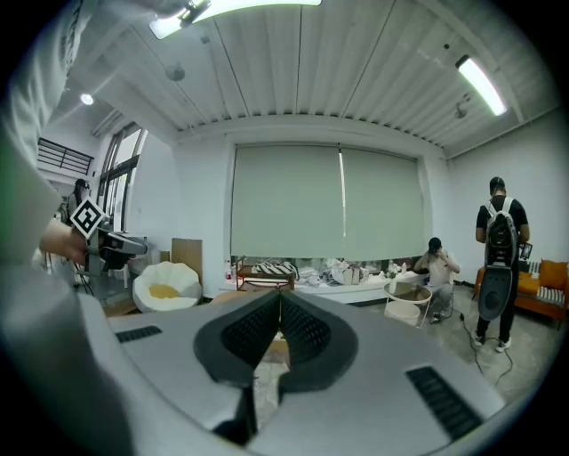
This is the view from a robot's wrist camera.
<question>Say whether the spot at (164, 271) is located less than 1 metre from the camera that shot this. (yes/no)</question>
<answer>No</answer>
<question>At what distance from the camera does the spot at (308, 179) appear? In m, please.</question>
<answer>About 1.96 metres</answer>
<question>Give me the depth of the spot at (298, 235). In m, please.</question>
<answer>About 1.95 metres</answer>
